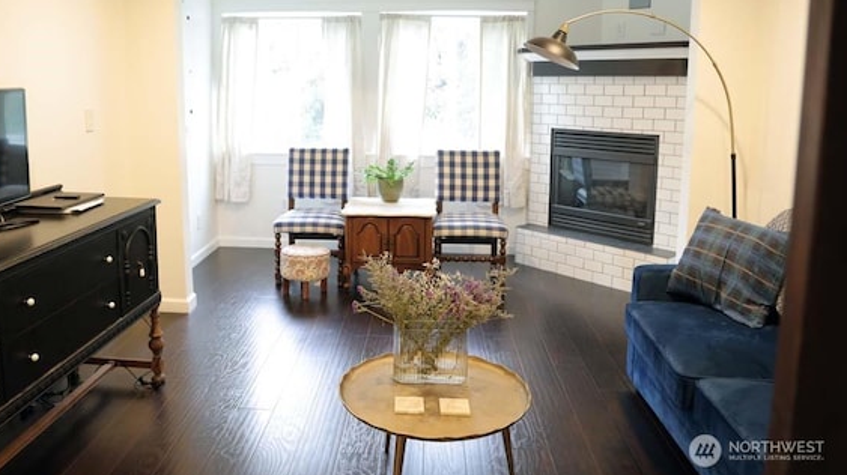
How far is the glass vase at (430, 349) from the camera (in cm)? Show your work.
Opposite edges: (392, 353), (467, 353)
Physical size ≈ 27.4 cm
Size in pixels = 467 − 392 = 75 px
Focal length ≈ 650 px
Depth = focal length × physical size ÷ size in pixels = 650 × 27.4 ÷ 75 = 237.5 cm
